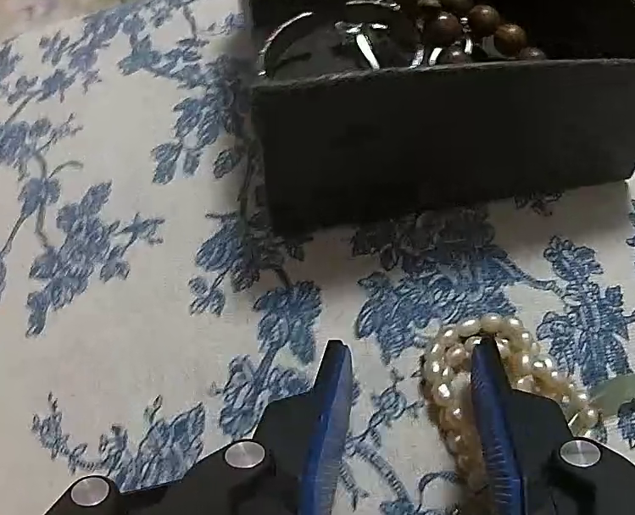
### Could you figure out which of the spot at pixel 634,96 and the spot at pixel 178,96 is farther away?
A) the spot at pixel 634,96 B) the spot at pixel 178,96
B)

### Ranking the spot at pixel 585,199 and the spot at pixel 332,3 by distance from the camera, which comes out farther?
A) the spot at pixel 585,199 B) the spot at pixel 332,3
B)

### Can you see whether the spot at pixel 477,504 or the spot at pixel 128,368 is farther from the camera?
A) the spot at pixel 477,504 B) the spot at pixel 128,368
B)

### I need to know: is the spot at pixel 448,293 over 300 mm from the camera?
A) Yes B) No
B)

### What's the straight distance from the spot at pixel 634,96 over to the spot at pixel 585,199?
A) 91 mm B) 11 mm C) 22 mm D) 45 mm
D)

